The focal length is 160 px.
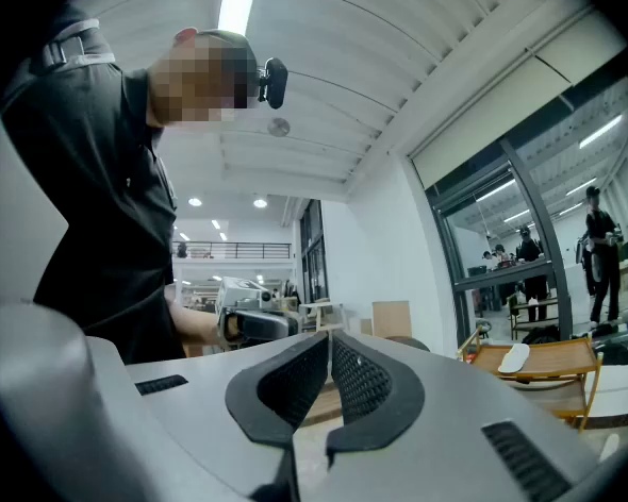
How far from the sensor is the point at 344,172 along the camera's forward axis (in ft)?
7.37

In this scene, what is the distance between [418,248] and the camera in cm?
125.0

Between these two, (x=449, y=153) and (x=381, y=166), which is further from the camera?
(x=381, y=166)

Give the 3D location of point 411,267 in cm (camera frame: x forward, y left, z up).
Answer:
(133.0, -90.4, -15.3)

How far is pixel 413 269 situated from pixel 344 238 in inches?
55.81

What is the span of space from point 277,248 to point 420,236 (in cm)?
591.7

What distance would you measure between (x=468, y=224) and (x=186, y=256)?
26.222ft

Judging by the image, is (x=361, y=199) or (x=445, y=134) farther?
(x=361, y=199)

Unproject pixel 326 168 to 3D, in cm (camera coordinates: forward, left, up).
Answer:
(215.9, -16.3, 119.0)

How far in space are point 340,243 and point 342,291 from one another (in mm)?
850

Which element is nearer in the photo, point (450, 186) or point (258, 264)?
point (450, 186)

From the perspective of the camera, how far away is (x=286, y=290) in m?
5.97

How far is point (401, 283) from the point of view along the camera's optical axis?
1.44 meters

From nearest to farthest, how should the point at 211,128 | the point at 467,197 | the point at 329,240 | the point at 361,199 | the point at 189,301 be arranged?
the point at 467,197 < the point at 211,128 < the point at 361,199 < the point at 329,240 < the point at 189,301

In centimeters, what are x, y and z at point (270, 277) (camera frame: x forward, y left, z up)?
(621.0, 170.7, -102.4)

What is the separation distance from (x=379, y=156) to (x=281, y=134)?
1.17 m

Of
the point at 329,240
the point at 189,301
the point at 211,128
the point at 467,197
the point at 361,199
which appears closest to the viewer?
the point at 467,197

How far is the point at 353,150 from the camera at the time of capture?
1834mm

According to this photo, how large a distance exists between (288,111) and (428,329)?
2417mm

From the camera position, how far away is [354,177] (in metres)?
2.15

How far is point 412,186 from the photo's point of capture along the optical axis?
1351 mm

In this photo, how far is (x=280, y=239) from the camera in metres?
6.49

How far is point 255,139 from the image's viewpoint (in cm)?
160.0
